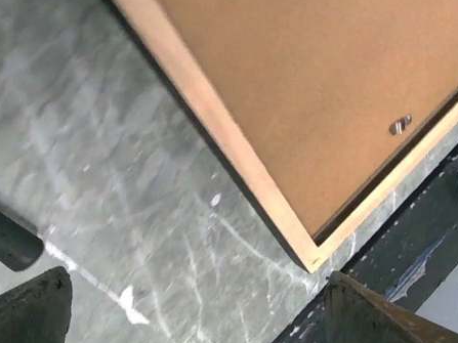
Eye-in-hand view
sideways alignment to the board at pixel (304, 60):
5.6 centimetres right
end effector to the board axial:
15.4 centimetres
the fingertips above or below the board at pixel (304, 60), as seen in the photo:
below
